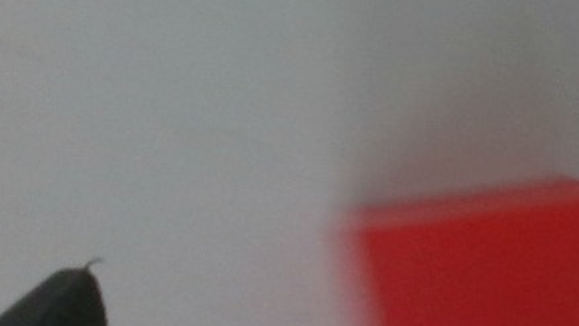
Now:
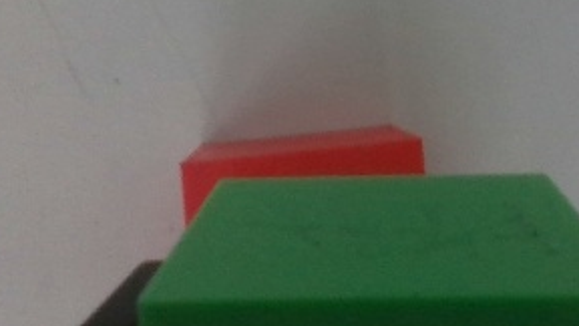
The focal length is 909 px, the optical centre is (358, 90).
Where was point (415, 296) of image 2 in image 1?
moved
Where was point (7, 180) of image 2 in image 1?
[113, 261]
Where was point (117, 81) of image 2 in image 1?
[238, 136]
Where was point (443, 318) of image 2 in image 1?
moved
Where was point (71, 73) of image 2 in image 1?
[184, 129]
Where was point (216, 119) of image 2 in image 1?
[356, 177]
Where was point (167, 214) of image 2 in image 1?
[304, 295]
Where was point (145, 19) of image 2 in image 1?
[268, 60]
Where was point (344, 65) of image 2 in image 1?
[507, 104]
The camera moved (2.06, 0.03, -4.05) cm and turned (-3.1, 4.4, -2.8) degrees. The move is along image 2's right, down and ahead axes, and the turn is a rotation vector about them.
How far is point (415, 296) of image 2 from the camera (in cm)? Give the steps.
In image 1: it moved, so can't triangulate
Estimated depth ≈ 9.5 cm
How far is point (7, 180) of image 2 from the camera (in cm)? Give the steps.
In image 1: (113, 261)
Lens distortion: small
With the camera's turn undone = (113, 261) rotated by (3.1, -4.4, 2.8) degrees = (32, 200)
Disparity in x = 32 − 7 = 25 px
Pixels from centre = 32 − 358 = -326 px
Depth = (focal length × move right − pixels from centre × move ahead) ÷ disparity = (909 × 2.06 − (-326) × (-4.05)) ÷ 25 = (1872.54 − 1320.3) ÷ 25 = 552.24 ÷ 25 = 22.1 cm
